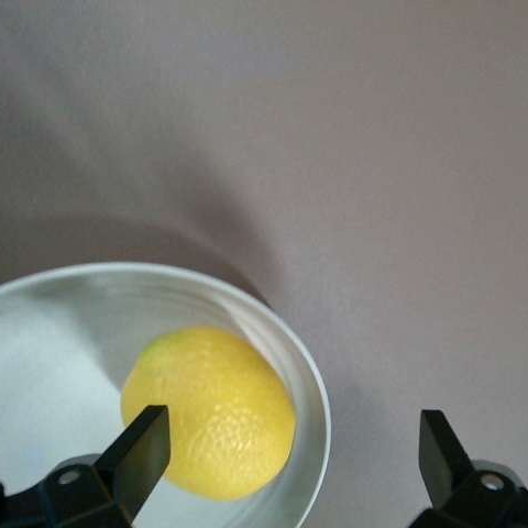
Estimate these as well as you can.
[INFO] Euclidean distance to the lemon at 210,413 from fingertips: 3.3cm
